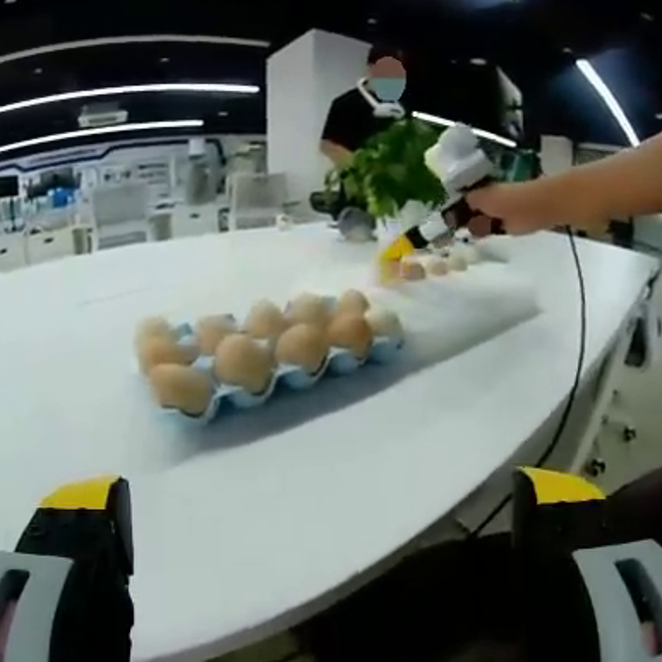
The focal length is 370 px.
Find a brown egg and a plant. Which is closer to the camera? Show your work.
Brown egg: pixel (300, 347), depth ≈ 28.4 cm
Plant: pixel (385, 175), depth ≈ 80.6 cm
Compare the depths: 28.4 < 80.6
Closer: brown egg
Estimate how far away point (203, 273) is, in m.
0.718
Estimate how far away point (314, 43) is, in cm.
288.4
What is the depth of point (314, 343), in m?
0.288
